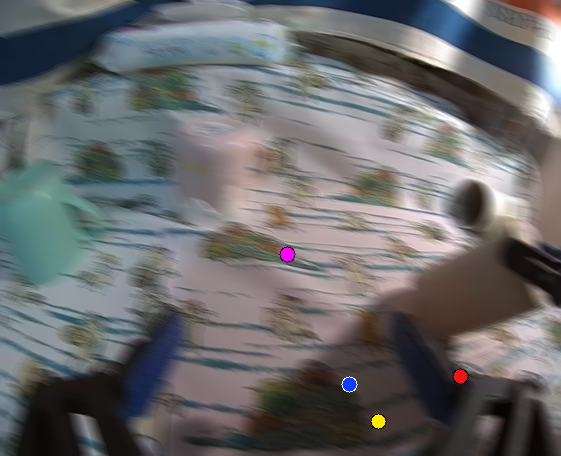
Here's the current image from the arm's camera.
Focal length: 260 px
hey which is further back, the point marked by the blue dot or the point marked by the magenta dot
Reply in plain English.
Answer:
I'd go with the point marked by the magenta dot.
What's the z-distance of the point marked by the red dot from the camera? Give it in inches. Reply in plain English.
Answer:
That's 2.3 inches.
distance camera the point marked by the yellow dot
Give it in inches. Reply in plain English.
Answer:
Approximately 5.0 inches.
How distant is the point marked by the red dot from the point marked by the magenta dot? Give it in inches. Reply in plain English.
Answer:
Roughly 7.4 inches in a straight line.
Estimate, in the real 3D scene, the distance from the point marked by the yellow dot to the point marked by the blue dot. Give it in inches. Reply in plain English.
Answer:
I get 1.4 inches.
